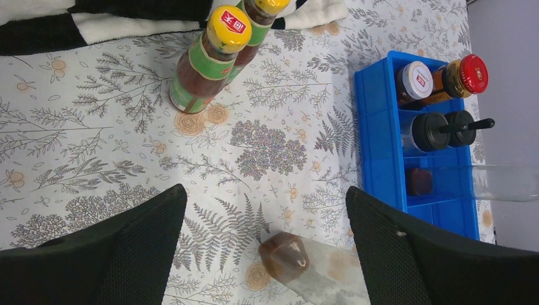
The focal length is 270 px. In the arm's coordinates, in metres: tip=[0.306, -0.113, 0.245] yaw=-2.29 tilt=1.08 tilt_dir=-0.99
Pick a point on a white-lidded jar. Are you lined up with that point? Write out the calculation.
White-lidded jar: at (416, 76)
Going straight down, the gripper lands at: (188, 192)
Gap right in the image ≈ 0.325 m
Gap up in the image ≈ 0.183 m
Image right, in the arm's axes = (cos(yaw), sin(yaw)) = (cos(-2.29), sin(-2.29)) = (-0.659, -0.752)
Image up, in the arm's axes = (-sin(yaw), cos(yaw)) = (0.752, -0.659)
Move = gap right * image right + gap up * image up = 0.325 * (-0.659, -0.752) + 0.183 * (0.752, -0.659) = (-0.077, -0.365) m
New position = tip + move = (0.306, -0.113) + (-0.077, -0.365) = (0.229, -0.478) m
Length of the move = sqrt((-0.077)^2 + (-0.365)^2) = 0.373 m
Lined up (within 0.02 m)? 0.373 >= 0.02, so no
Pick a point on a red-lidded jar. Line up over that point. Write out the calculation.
Red-lidded jar: at (467, 73)
Going straight down, the gripper lands at: (188, 192)
Gap right in the image ≈ 0.394 m
Gap up in the image ≈ 0.187 m
Image right, in the arm's axes = (cos(yaw), sin(yaw)) = (cos(-2.29), sin(-2.29)) = (-0.659, -0.752)
Image up, in the arm's axes = (-sin(yaw), cos(yaw)) = (0.752, -0.659)
Move = gap right * image right + gap up * image up = 0.394 * (-0.659, -0.752) + 0.187 * (0.752, -0.659) = (-0.119, -0.420) m
New position = tip + move = (0.306, -0.113) + (-0.119, -0.420) = (0.187, -0.533) m
Length of the move = sqrt((-0.119)^2 + (-0.420)^2) = 0.437 m
Lined up already (within 0.02 m)? 0.437 >= 0.02, so no
